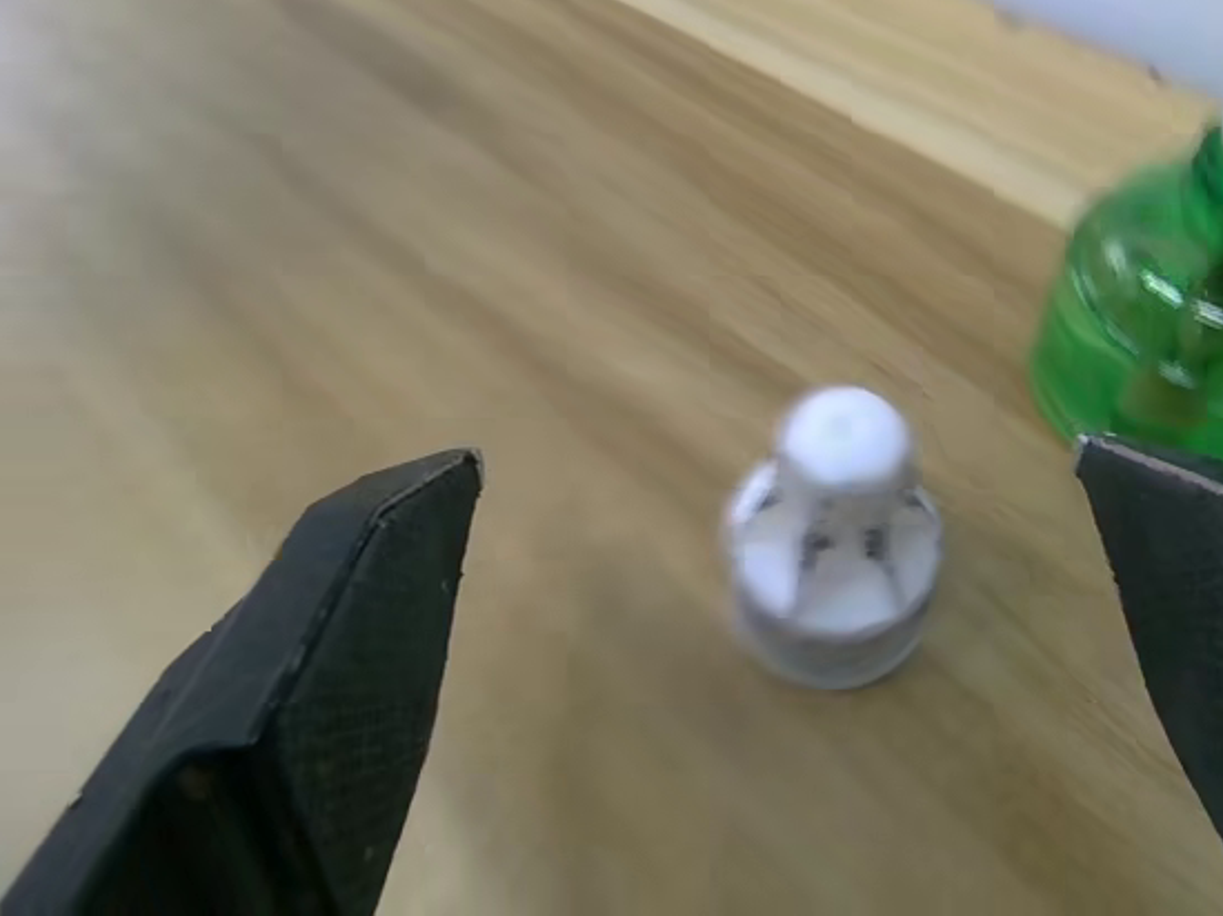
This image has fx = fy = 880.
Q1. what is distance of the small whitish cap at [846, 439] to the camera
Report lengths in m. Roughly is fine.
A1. The small whitish cap at [846, 439] sits about 0.10 m away.

